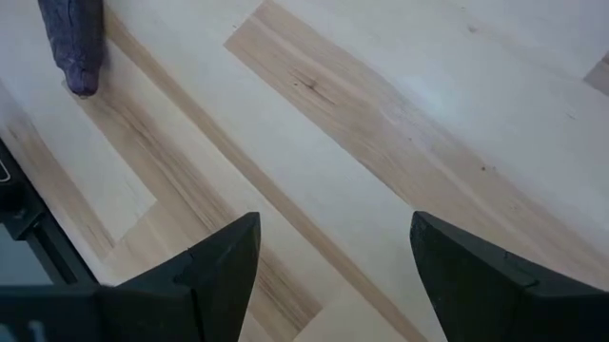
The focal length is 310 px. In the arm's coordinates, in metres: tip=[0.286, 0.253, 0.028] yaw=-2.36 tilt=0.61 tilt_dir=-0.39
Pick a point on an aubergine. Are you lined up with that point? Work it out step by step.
Aubergine: pixel (72, 17)
Spot straight below the gripper: (353, 226)
Error right in the image ≈ -0.155 m
Error up in the image ≈ 0.119 m
Image right, in the arm's axes = (cos(yaw), sin(yaw)) = (cos(-2.36), sin(-2.36)) = (-0.710, -0.704)
Image up, in the arm's axes = (-sin(yaw), cos(yaw)) = (0.704, -0.710)
Move = error right × image right + error up × image up = -0.155 × (-0.710, -0.704) + 0.119 × (0.704, -0.710) = (0.194, 0.025) m
Target = tip + move = (0.286, 0.253) + (0.194, 0.025) = (0.480, 0.278) m
Length of the move = √(0.194² + 0.025²) = 0.196 m
Lined up (within 0.02 m)? 0.196 ≥ 0.02, so no
